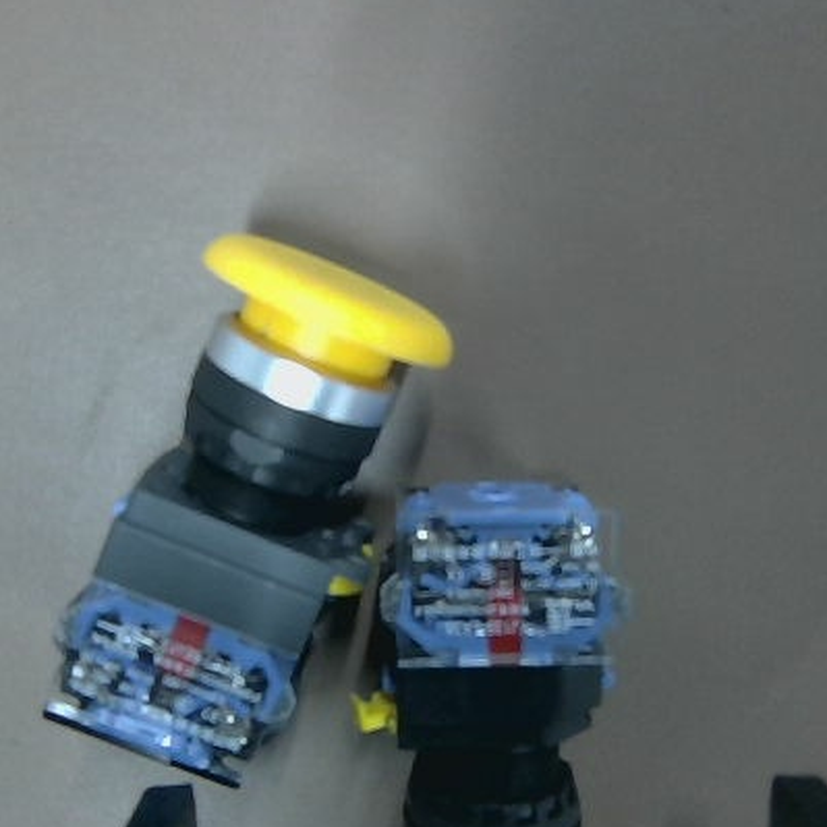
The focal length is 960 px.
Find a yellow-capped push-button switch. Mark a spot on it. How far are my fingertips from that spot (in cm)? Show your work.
Where the fingertips would meet: pixel (475, 803), depth ≈ 16.0 cm
Yellow-capped push-button switch: pixel (309, 309), depth ≈ 14.2 cm
Forward = object depth - fingertip depth = 14.2 - 16.0 = -1.8 cm
Right of the fingertips ≈ -2.6 cm
Down from the fingertips ≈ -8.0 cm
Total distance = √(forward² + right² + down²) = √((-1.8)² + (-2.6)² + (-8.0)²) = 8.6 cm
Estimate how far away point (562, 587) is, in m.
0.14
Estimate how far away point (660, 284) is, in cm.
17.1
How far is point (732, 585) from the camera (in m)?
0.18
